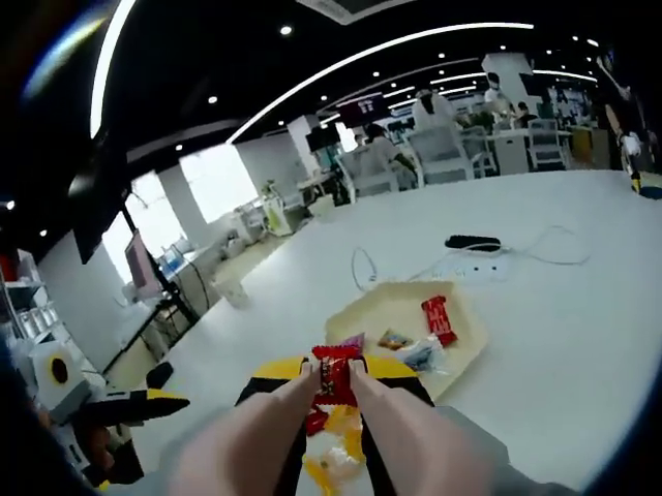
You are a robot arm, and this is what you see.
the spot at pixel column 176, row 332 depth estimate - 2.15 m
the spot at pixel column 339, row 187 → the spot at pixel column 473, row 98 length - 4.67 m
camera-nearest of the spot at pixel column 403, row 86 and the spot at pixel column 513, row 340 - the spot at pixel column 513, row 340
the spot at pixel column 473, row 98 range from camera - 3.86 m
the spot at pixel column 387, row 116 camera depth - 2.20 m
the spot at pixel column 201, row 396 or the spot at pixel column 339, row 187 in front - the spot at pixel column 201, row 396
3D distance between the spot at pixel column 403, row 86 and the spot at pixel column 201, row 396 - 7.04 m
